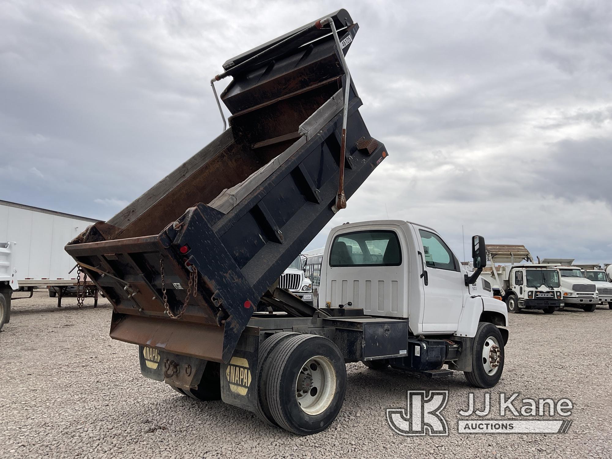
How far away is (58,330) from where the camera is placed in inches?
483

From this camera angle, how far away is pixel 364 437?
14.3 feet

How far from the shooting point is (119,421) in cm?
474

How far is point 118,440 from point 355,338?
243 cm

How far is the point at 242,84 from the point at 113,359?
17.8ft

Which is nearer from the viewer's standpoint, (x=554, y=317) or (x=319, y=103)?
(x=319, y=103)

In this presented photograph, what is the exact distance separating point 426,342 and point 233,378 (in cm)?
252

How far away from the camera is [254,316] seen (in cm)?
535

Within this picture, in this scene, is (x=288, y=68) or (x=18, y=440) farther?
(x=288, y=68)

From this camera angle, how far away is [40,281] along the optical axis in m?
16.4

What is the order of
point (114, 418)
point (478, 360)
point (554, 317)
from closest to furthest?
1. point (114, 418)
2. point (478, 360)
3. point (554, 317)

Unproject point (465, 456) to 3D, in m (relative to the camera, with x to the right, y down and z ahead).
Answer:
(1.36, 1.93, 3.97)

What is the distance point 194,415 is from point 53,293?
21.0 m

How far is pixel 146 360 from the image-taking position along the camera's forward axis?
16.5 feet

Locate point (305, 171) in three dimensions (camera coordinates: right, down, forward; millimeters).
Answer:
(-4, -565, 4535)

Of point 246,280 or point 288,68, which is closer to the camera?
point 246,280

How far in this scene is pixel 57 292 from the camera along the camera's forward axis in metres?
18.7

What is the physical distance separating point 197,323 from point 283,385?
935 mm

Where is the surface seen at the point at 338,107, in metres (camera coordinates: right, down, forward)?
(0.34, -1.29, 4.91)

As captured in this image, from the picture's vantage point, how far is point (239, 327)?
3818 mm

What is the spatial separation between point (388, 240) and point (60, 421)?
13.8 feet

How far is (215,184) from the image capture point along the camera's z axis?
18.8 feet

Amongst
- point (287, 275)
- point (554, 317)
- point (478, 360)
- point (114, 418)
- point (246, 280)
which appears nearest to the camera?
point (246, 280)
